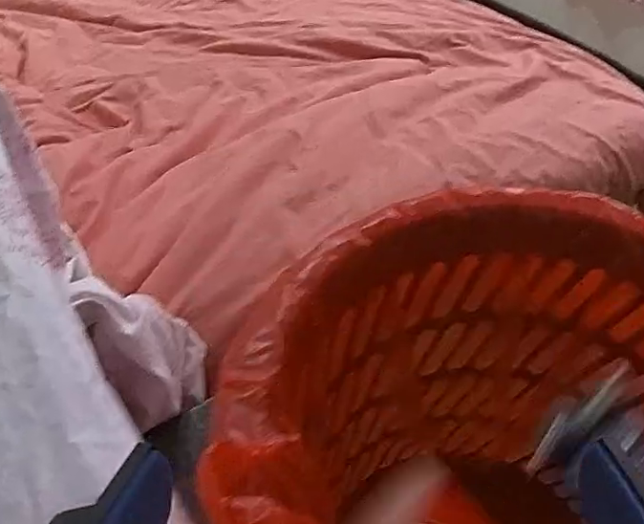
[request] is the camera less than 400 mm away from the surface at <28, 287>
(yes/no)
[reply] yes
[request] Estimate how far from the lens the surface at <388, 500> is. Give it in millimetres.
[reply] about 374 mm
[request] how far away is the surface at <183, 113> from the camera in this shot
Give it in millimetres.
[reply] about 794 mm
[request] What distance separates the surface at <471, 204> from the camera? Give it in millimetres.
[reply] about 272 mm
[request] Distance from camera to the surface at <201, 353>: does it exceed 240 mm? (yes/no)
[reply] yes
[request] Distance, the surface at <201, 353> to the surface at <183, 113>? Give it in millimetres.
[reply] about 410 mm
